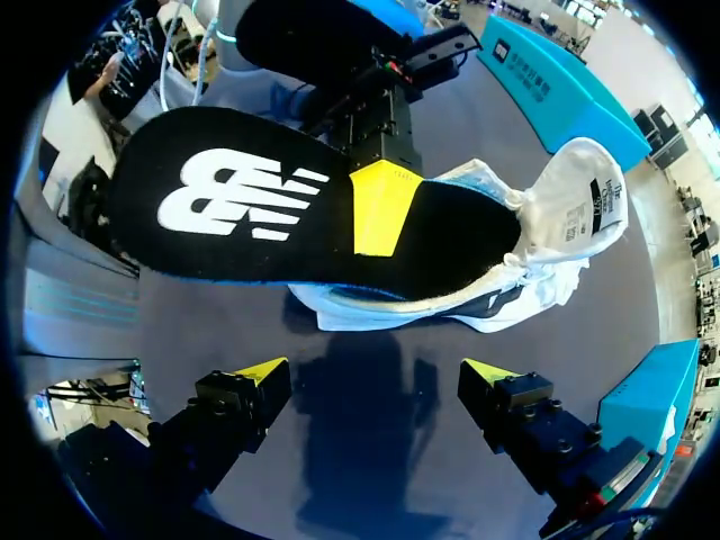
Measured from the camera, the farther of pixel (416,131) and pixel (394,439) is pixel (416,131).
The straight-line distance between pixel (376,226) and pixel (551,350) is 26.1 cm.
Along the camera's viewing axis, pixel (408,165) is 8.9 cm out.
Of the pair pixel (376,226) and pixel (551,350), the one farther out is pixel (551,350).
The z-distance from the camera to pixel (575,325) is 21.8 cm.
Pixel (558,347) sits 21.2 cm from the camera.
